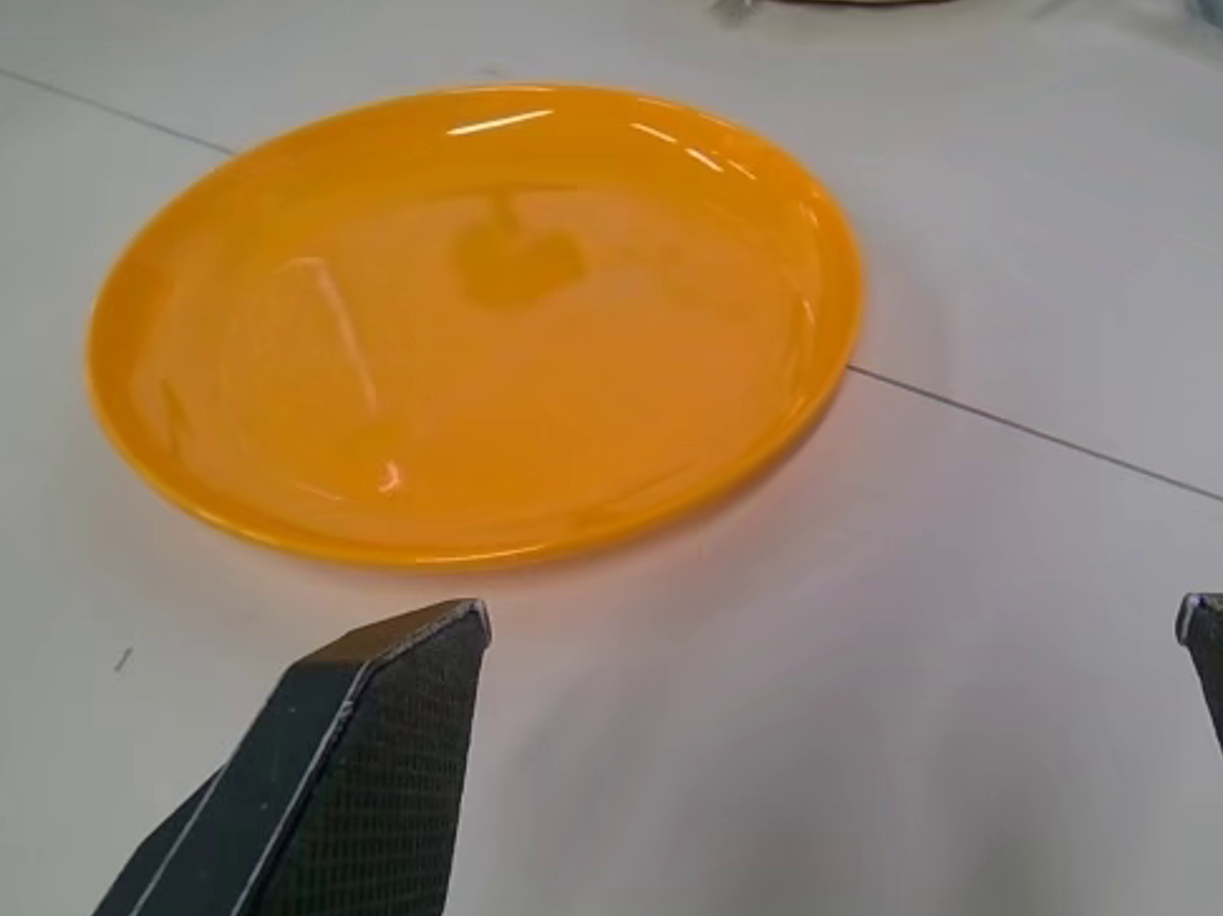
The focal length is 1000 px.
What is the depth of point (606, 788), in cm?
19.8
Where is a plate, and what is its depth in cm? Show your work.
Pixel: (472, 326)
Edges: (90, 346), (858, 308)
Apparent span = sqrt((858 - 90)^2 + (346 - 308)^2) = 769 px
Real span: about 20.4 cm
Depth = focal length * real span / apparent span = 1000 * 20.4 / 769 = 26.5 cm
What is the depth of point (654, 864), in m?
0.187
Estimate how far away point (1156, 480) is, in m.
0.263
